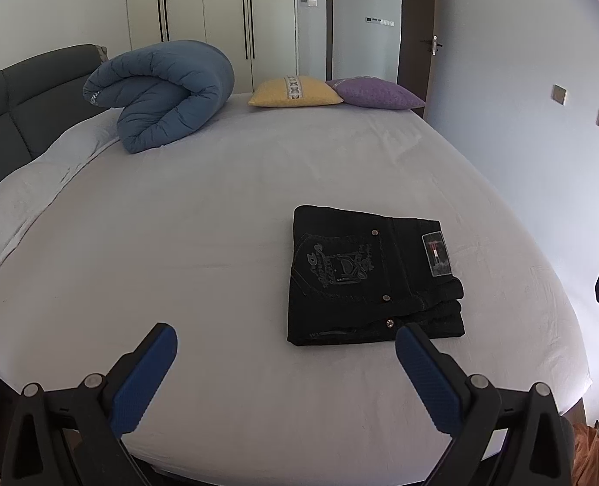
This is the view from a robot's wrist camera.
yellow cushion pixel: x=294, y=92
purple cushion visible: yes
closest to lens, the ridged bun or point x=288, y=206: not in this picture
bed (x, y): x=206, y=224
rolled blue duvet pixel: x=164, y=94
